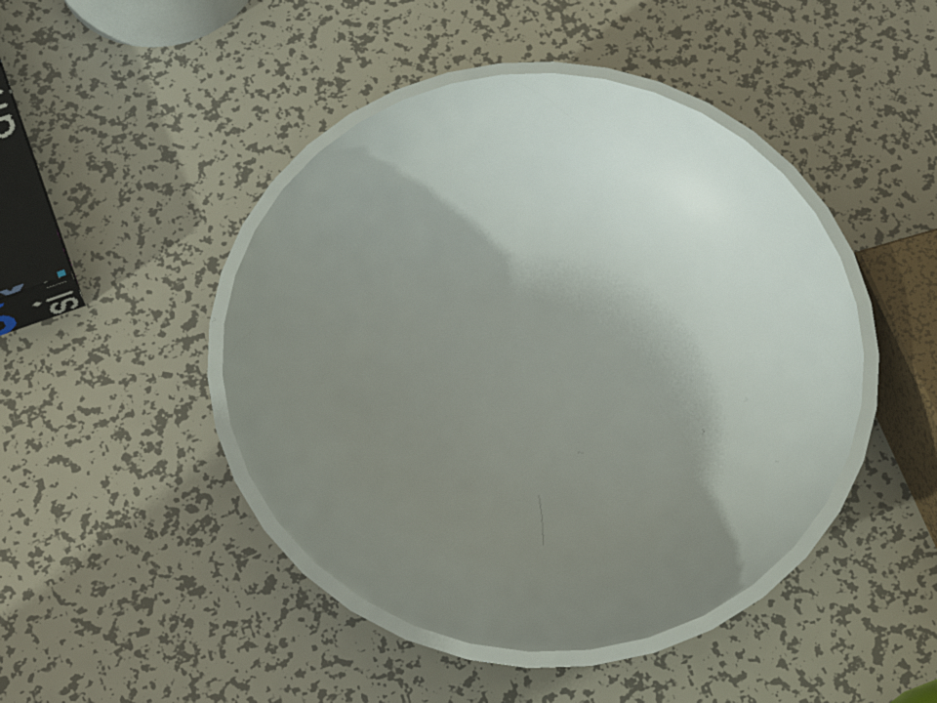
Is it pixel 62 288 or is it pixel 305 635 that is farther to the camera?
pixel 62 288

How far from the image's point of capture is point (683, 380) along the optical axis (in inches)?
14.67

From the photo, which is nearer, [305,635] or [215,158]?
[305,635]

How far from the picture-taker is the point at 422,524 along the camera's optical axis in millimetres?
358

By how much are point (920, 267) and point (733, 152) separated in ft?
0.153

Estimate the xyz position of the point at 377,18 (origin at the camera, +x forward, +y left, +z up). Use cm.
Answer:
(42.0, 2.2, 8.2)

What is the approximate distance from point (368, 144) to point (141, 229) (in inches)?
2.39

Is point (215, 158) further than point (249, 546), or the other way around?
point (215, 158)

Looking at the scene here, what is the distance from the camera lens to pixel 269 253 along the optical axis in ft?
1.185

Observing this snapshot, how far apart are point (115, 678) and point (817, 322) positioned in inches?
6.41

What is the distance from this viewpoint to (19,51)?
41.6 cm

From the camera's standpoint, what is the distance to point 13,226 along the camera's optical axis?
1.242 feet

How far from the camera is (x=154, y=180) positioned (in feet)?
1.312

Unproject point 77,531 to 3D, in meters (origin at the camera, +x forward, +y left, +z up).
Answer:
(0.363, 0.083, -0.038)

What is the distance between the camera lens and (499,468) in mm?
364

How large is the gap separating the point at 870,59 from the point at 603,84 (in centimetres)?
8.1

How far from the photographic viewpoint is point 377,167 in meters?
0.375
